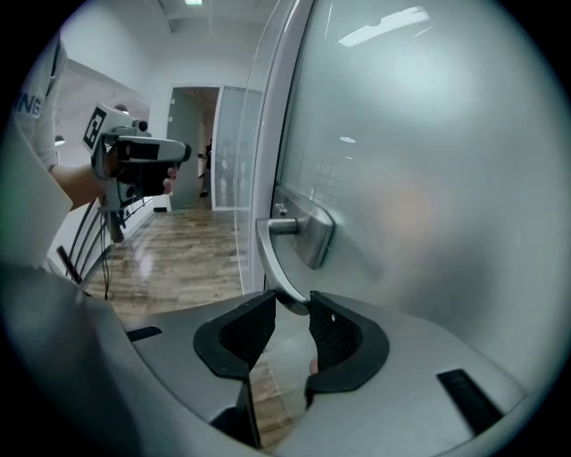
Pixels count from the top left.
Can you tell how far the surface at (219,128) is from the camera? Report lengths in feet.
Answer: 5.5ft
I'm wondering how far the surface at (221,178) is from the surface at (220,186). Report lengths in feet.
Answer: 0.5ft
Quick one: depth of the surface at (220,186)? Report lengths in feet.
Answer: 6.8ft
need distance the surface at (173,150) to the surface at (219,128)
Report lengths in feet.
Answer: 7.4ft
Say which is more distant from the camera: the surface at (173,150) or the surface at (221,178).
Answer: The surface at (221,178)
